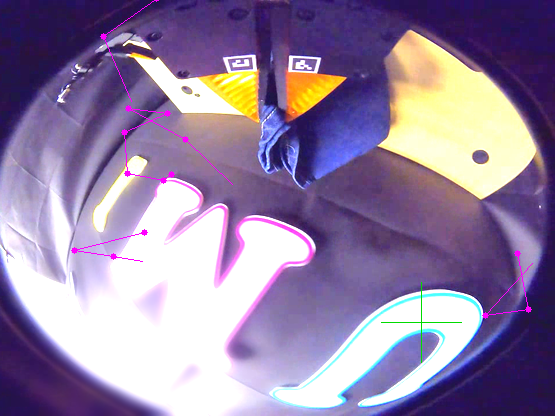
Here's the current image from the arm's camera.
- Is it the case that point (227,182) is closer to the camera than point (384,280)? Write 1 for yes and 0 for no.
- 0
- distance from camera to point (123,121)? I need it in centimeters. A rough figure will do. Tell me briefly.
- Approximately 53 centimeters.
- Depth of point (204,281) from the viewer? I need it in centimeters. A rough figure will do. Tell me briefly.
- About 23 centimeters.
